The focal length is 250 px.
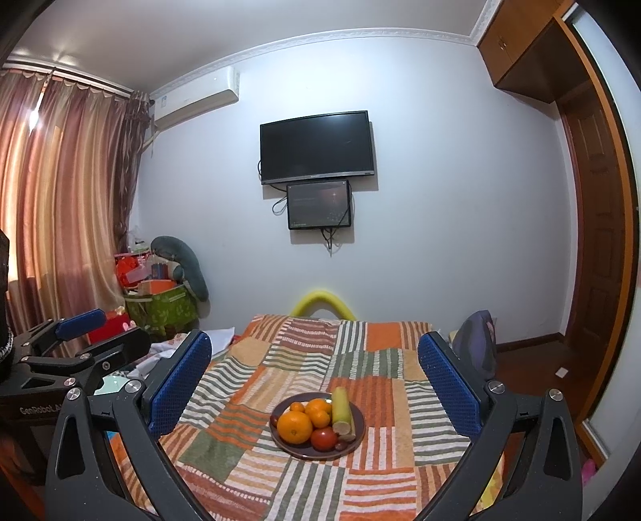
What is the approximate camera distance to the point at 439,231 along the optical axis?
4.659 ft

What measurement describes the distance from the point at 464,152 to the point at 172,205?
2.25 m

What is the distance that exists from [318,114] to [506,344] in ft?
7.03

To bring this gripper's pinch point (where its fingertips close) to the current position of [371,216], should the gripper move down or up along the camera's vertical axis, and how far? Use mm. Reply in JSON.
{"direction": "up", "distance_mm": 343}

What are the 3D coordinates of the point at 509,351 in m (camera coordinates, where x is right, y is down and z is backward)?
(1.529, 0.669, -1.400)

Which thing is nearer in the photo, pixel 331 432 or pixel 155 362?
pixel 331 432

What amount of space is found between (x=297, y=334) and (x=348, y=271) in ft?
2.72

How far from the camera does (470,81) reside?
3.820ft

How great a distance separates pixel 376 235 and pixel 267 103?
1.23m

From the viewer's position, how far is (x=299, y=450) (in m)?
0.36

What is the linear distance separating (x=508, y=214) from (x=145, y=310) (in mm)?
2615

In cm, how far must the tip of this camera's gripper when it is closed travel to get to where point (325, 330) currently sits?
76.1

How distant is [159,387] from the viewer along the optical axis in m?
0.07

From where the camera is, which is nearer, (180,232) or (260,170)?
(260,170)

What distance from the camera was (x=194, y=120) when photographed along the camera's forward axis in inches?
65.05

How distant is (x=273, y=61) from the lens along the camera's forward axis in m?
1.44

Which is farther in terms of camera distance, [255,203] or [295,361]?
[255,203]

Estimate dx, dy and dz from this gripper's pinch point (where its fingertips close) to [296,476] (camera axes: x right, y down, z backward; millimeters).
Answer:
(-29, 316, -174)

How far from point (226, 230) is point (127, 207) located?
1.07 metres

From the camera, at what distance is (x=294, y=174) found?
58.31 inches

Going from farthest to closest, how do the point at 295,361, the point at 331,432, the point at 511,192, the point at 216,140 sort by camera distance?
the point at 216,140, the point at 511,192, the point at 295,361, the point at 331,432

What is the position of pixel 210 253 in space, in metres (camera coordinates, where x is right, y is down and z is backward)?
(-0.786, -0.094, -1.773)

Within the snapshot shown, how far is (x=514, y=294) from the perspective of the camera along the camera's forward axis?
1354mm

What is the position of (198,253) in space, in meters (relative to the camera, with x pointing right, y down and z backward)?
(-0.898, -0.100, -1.793)

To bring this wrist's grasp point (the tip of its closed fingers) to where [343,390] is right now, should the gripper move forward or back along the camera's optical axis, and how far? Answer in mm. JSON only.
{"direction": "forward", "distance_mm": 337}

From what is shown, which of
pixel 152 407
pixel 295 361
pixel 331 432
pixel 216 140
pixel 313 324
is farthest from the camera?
pixel 216 140

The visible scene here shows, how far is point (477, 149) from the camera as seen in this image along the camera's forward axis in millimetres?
1266
